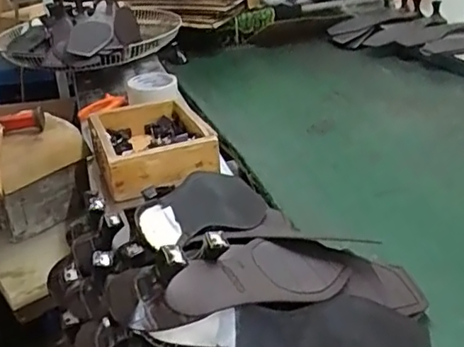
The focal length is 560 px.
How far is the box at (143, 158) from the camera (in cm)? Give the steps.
Edge pixels: (96, 162), (215, 132)
Real size ≈ 17.9 cm
Size in pixels = √((215 − 96)² + (162 − 132)²) = 123 px
Distance from the camera = focal length × real size / size in pixels = 560 × 17.9 / 123 = 81.5 cm
